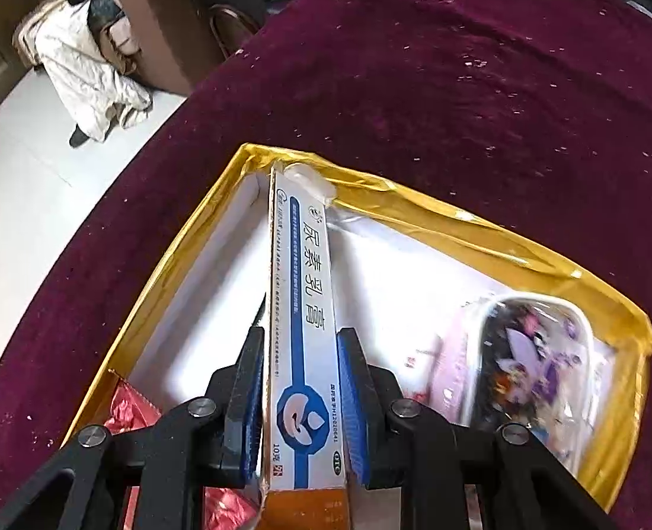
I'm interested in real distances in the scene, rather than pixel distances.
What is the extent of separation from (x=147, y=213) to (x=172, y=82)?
4.253 feet

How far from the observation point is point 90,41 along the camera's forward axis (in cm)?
101.4

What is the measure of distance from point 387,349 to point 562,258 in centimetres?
8.6

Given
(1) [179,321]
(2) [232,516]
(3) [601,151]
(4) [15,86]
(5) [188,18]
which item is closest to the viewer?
(2) [232,516]

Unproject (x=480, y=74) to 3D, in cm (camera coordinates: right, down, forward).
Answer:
(11.4, -13.3, 21.7)

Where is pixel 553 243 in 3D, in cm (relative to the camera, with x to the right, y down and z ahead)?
(12.7, -1.0, 17.4)

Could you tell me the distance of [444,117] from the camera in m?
0.207

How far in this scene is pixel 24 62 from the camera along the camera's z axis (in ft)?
5.094

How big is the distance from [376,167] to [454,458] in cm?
16.3

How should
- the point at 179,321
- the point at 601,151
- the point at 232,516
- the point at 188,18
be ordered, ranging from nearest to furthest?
the point at 232,516, the point at 179,321, the point at 601,151, the point at 188,18

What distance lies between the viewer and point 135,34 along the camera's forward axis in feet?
3.176

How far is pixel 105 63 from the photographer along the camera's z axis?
44.73 inches

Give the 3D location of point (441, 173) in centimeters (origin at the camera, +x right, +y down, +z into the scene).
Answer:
(6.6, -5.1, 19.4)

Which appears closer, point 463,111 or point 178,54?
point 463,111

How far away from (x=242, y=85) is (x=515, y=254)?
20.4cm

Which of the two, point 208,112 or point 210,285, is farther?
point 208,112

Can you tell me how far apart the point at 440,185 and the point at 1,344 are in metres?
1.638

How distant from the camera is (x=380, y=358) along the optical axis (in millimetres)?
158

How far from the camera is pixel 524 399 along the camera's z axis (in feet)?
0.388

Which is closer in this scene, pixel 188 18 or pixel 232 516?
pixel 232 516

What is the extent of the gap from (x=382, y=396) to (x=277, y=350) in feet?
0.108

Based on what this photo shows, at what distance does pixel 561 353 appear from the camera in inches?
4.88

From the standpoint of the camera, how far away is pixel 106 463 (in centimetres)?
5.8
